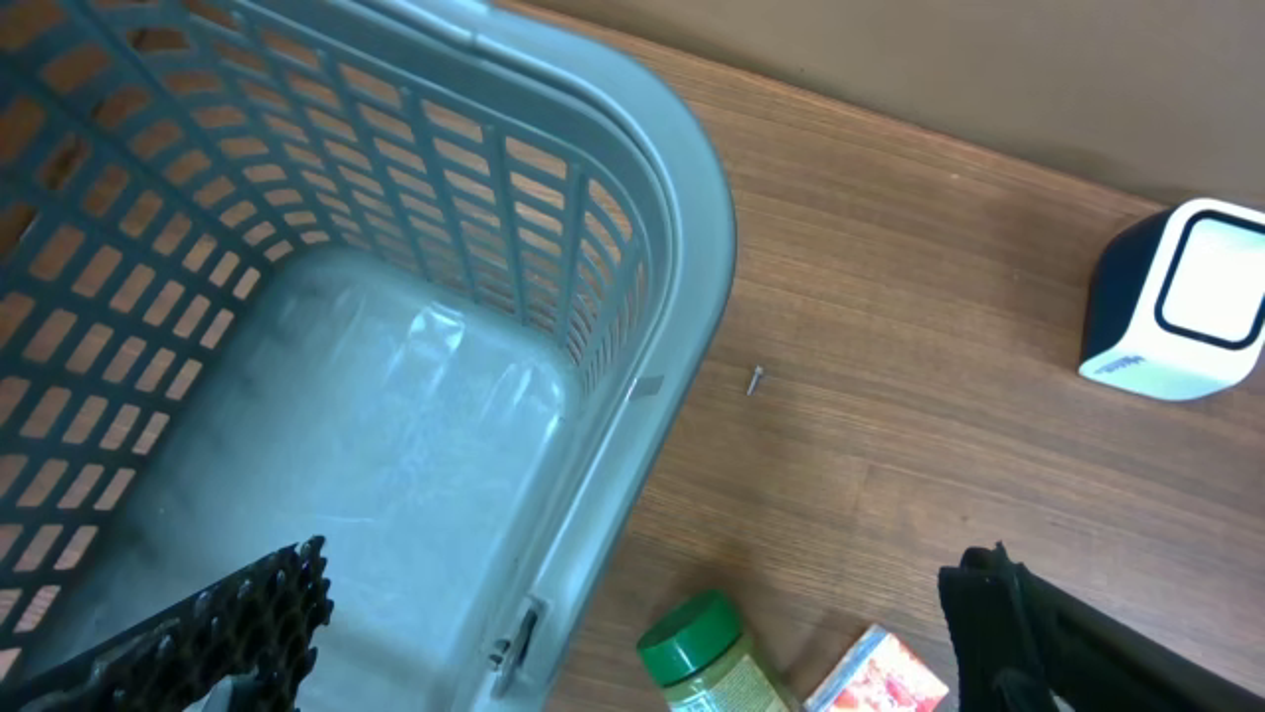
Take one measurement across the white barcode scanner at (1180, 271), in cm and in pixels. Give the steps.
Actual size: about 14.0 cm
Edge pixels: (1166, 398), (1188, 203)
Size in pixels = sqrt((1188 - 1166)^2 + (398 - 203)^2) = 196 px
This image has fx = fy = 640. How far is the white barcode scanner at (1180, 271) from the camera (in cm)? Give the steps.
Distance from the camera = focal length * actual size / size in pixels = 640 * 14.0 / 196 = 45.7 cm
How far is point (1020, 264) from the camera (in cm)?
50.2
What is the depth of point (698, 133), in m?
0.194
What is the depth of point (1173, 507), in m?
0.466
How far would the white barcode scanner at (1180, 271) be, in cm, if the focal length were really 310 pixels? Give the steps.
Distance from the camera = focal length * actual size / size in pixels = 310 * 14.0 / 196 = 22.1 cm
